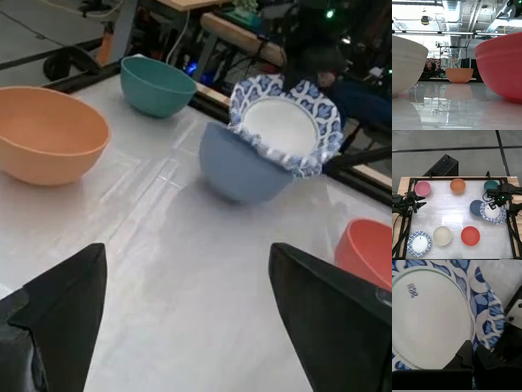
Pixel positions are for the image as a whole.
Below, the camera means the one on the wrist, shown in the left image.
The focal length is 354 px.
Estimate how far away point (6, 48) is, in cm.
260.4
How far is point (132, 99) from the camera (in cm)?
64.9
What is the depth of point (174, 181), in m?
0.54
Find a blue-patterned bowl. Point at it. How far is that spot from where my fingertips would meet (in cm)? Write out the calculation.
Where the fingertips would meet: pixel (188, 261), depth ≈ 11.0 cm
Blue-patterned bowl: pixel (283, 123), depth ≈ 54.7 cm
Ahead = object depth − fingertip depth = 54.7 − 11.0 = 43.7 cm
Right of the fingertips ≈ 18.8 cm
Down from the fingertips ≈ -13.8 cm
Distance = √(ahead² + right² + down²) = √(43.7² + 18.8² + (-13.8)²) = 49.5 cm
